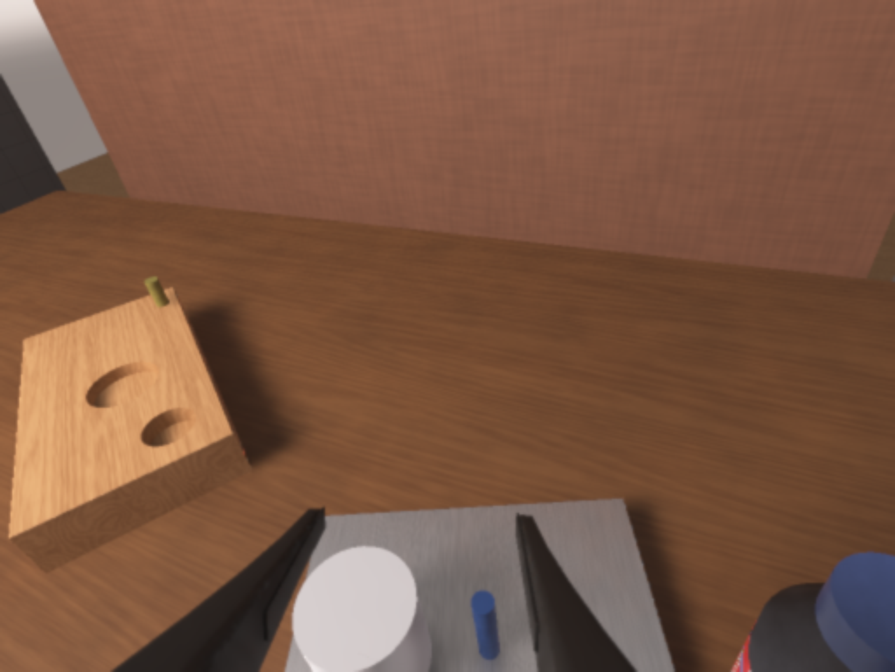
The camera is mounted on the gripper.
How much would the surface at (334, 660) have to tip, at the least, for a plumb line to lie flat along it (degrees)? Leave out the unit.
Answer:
89
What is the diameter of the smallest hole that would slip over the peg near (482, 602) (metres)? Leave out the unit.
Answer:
0.009
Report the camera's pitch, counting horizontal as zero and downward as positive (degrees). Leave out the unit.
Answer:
37
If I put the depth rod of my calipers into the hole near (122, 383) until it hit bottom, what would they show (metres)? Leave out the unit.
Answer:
0.010
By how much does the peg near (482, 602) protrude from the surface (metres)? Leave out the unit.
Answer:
0.039
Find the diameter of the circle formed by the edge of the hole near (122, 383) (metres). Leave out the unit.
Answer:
0.047
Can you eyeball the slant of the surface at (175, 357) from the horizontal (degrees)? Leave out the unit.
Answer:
0
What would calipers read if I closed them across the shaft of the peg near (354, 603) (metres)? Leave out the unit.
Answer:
0.046
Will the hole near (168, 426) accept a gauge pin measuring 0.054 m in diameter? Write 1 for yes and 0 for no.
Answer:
0
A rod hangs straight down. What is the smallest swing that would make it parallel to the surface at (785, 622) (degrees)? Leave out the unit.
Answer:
28
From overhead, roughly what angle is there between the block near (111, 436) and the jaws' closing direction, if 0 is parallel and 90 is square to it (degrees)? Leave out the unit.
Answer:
55
